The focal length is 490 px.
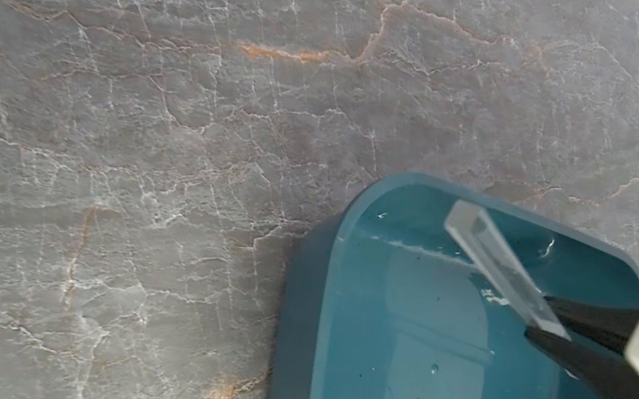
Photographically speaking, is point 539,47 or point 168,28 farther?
point 539,47

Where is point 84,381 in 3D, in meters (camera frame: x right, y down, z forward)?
(-0.102, 0.074, 0.199)

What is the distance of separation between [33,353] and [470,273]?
0.837 ft

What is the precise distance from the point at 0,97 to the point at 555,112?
14.38 inches

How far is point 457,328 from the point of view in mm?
311

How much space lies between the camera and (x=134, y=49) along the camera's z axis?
0.775ft

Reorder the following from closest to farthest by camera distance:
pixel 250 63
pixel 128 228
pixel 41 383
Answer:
pixel 41 383 < pixel 128 228 < pixel 250 63

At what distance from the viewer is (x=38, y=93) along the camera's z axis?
0.212m

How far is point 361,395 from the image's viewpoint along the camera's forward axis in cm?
26.7

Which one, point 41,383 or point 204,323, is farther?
point 204,323

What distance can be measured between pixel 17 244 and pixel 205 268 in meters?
0.080

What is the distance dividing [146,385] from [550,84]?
1.148ft

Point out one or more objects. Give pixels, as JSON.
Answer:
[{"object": "box", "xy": [296, 377]}]

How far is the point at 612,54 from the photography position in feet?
1.459

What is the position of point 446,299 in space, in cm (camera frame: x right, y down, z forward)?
(8.1, 6.1, 31.0)

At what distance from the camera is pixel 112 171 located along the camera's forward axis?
8.71 inches

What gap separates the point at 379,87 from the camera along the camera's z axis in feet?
1.012

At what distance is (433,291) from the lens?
30.5 centimetres
